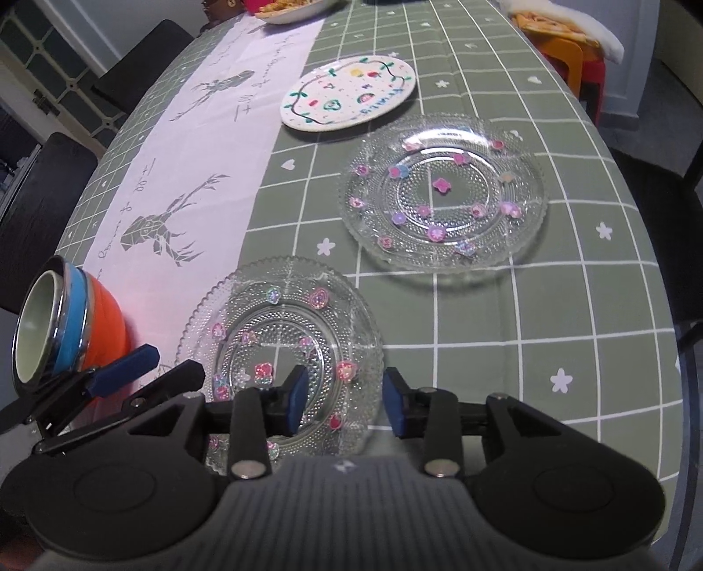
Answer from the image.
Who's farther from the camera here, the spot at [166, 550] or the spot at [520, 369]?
spot at [520, 369]
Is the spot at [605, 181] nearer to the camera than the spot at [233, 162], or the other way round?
spot at [605, 181]
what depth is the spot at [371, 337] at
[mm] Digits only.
194
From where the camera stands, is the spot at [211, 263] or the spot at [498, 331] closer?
spot at [498, 331]
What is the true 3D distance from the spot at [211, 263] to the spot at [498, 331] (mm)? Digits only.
222
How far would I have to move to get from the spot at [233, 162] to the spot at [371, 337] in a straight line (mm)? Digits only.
244
